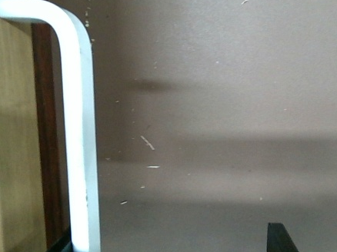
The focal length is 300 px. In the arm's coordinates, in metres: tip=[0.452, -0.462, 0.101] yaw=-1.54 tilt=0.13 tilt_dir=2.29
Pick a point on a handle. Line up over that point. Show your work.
Handle: at (82, 152)
Going straight down, the gripper lands at: (200, 164)
Offset right in the picture ≈ -0.030 m
Offset up in the picture ≈ 0.057 m
Picture right, in the arm's axes = (cos(yaw), sin(yaw)) = (cos(-1.54), sin(-1.54)) = (0.031, -1.000)
Picture up, in the arm's axes = (-sin(yaw), cos(yaw)) = (1.000, 0.031)
Move = offset right × picture right + offset up × picture up = -0.030 × (0.031, -1.000) + 0.057 × (1.000, 0.031) = (0.056, 0.032) m
Target = tip + move = (0.452, -0.462) + (0.056, 0.032) = (0.508, -0.430) m
Distance to move = √(0.056² + 0.032²) = 0.064 m
Already lined up (within 0.02 m)? 0.064 ≥ 0.02, so no
